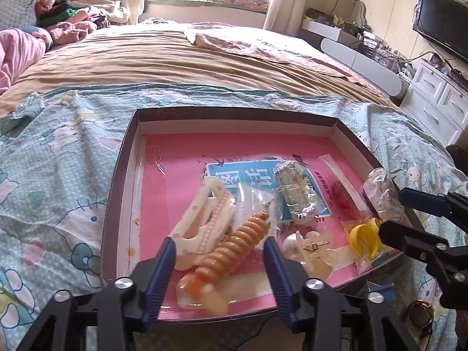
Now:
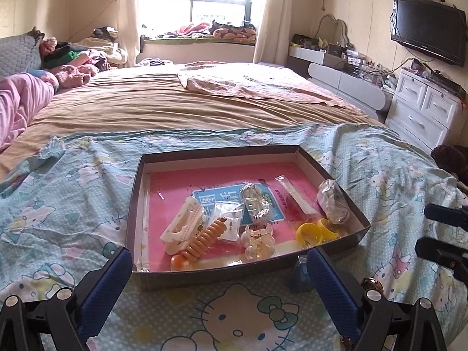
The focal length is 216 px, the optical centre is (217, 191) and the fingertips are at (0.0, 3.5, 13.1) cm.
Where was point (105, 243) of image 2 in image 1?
[75, 243]
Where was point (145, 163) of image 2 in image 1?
[139, 121]
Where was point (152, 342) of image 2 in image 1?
out of view
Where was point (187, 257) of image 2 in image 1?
[209, 278]
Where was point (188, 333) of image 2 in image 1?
out of view
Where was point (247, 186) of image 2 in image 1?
[283, 166]
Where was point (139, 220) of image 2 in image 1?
[127, 206]
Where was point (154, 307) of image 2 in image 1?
out of view
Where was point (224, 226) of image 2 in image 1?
[265, 228]
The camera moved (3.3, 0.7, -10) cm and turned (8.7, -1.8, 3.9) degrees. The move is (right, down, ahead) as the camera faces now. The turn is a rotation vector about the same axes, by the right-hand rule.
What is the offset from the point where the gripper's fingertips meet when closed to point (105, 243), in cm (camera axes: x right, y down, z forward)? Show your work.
In image 1: (75, 243)
Lens distortion: large, but it mostly cancels out here
Corrected for the turn = (75, 243) rotated by (-8.7, 1.8, -3.9) degrees = (82, 288)
Shift in y = 288 - 243 = 45 px
Pixels from centre = 288 - 191 = 97 px
Depth = (focal length × move down - pixels from centre × move ahead) / shift = (216 × 0.7 - 97 × (-10)) / 45 = (151.2 - (-970)) / 45 = 1121.2 / 45 = 24.9 cm
Right of the camera ≈ -14.6 cm
Down from the camera ≈ 6.8 cm
From the fingertips = (right, down, depth) - fingertips = (-14.6, 6.8, 24.9) - (0.0, 3.5, 13.1) = (-14.6, 3.3, 11.8) cm
Between the fingers? no
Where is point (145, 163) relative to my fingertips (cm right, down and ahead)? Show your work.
In image 1: (139, 121)
Lens distortion: small
Corrected for the turn = (139, 121) rotated by (-8.7, 1.8, -3.9) degrees = (146, 161)
Shift in y = 161 - 163 = -2 px, too small to triangulate
Depth ≈ 35.5 cm
Right of the camera ≈ -12.5 cm
Down from the camera ≈ -4.8 cm
From the fingertips = (right, down, depth) - fingertips = (-12.5, -4.8, 35.5) - (0.0, 3.5, 13.1) = (-12.5, -8.3, 22.4) cm
Between the fingers? no
